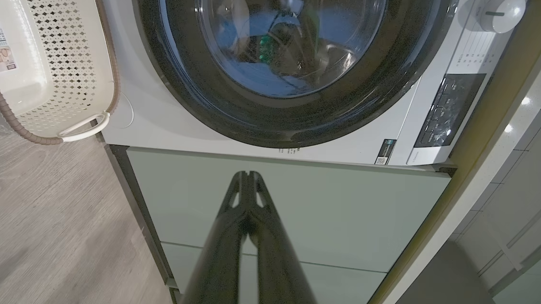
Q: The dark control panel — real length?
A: 0.144 m.
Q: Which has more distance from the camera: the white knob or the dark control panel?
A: The dark control panel.
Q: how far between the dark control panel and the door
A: 0.408 m.
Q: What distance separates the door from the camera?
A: 0.463 m.
